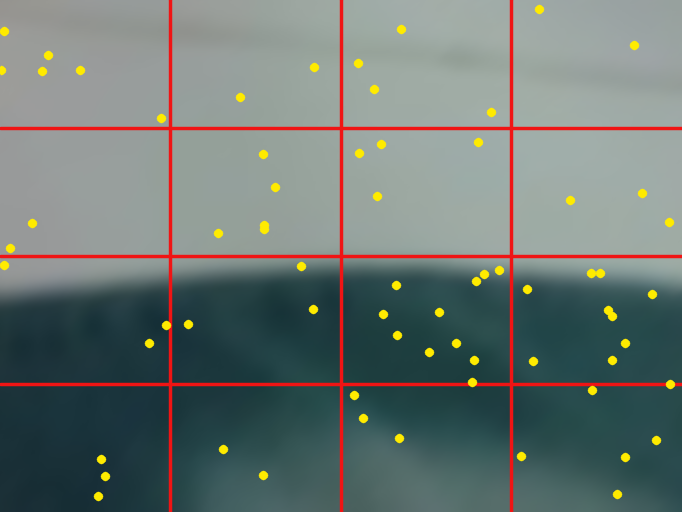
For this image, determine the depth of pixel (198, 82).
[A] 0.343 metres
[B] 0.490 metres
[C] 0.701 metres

[B] 0.490 metres

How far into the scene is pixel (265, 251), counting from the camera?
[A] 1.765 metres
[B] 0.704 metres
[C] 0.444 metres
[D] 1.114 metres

[C] 0.444 metres

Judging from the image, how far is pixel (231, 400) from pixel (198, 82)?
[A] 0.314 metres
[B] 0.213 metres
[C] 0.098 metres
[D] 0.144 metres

[D] 0.144 metres

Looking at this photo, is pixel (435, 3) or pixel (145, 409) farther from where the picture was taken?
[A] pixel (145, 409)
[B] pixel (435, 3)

[B] pixel (435, 3)

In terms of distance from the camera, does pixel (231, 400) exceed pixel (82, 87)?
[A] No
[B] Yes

[A] No

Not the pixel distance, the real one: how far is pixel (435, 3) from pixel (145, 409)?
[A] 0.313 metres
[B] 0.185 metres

[A] 0.313 metres

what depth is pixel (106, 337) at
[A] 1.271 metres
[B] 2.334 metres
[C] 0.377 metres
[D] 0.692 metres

[C] 0.377 metres

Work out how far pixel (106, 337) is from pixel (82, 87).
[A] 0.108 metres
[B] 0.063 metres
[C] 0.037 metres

[A] 0.108 metres

